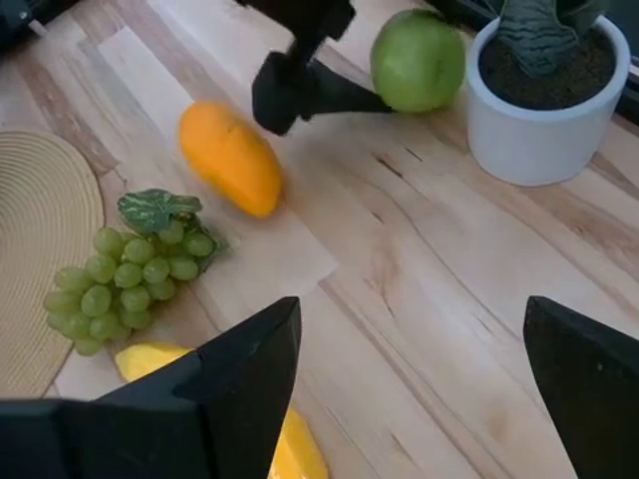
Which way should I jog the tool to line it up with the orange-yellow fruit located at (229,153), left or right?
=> Left
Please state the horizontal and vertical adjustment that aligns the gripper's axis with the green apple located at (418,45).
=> Right: 2.0 cm, up: 7.9 cm
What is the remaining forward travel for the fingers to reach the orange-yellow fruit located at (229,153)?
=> 22.0 cm
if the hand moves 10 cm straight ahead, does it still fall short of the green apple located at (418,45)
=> Yes
